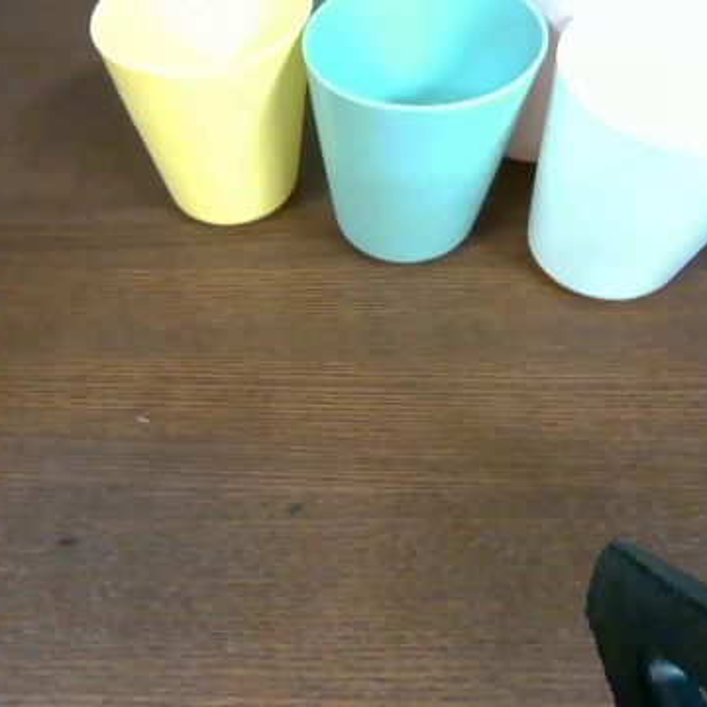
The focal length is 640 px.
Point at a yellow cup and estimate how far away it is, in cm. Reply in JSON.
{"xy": [197, 107], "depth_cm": 21.7}
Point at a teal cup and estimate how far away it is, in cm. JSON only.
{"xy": [423, 65], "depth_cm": 24.6}
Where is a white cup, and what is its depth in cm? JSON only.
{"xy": [698, 85], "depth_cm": 19.4}
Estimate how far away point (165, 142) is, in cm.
23.8
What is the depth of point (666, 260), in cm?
21.8
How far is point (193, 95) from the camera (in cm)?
21.2
